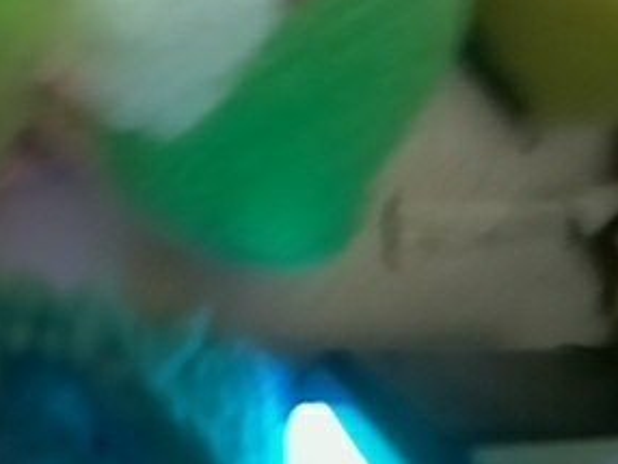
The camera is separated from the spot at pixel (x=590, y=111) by 0.08 meters.
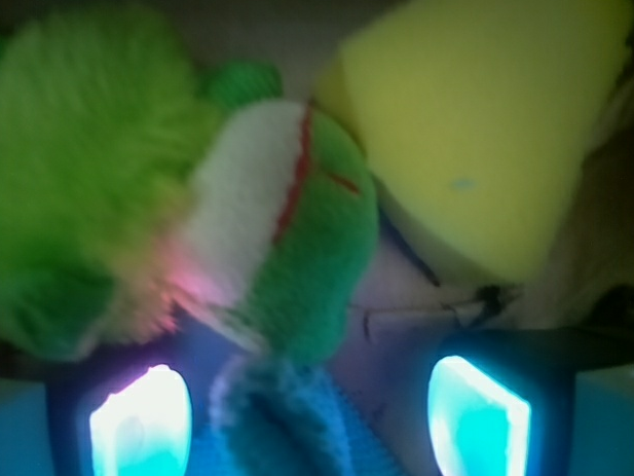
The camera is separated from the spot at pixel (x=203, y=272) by 0.04 meters.
